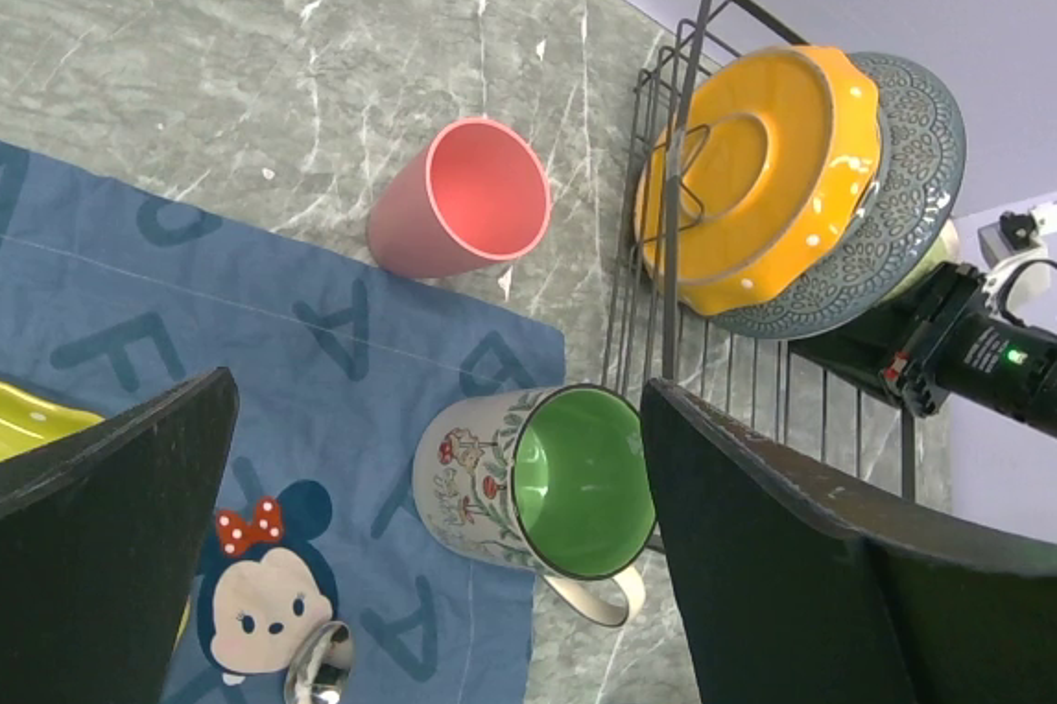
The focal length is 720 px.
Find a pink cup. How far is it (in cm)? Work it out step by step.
Position in the image: (463, 209)
Endpoints: (370, 219), (545, 175)
Size in pixels = √((545 − 370)² + (219 − 175)²) = 180 px
True size ≈ 10.8 cm
Distance from the camera = focal length × true size / size in pixels = 720 × 10.8 / 180 = 43.2 cm
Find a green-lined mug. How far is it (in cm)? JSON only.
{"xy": [530, 480], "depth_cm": 47.2}
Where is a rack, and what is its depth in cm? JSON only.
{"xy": [832, 402], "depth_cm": 68.7}
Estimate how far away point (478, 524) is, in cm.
38.0
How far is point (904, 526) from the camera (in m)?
0.074
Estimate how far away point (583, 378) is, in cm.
52.9
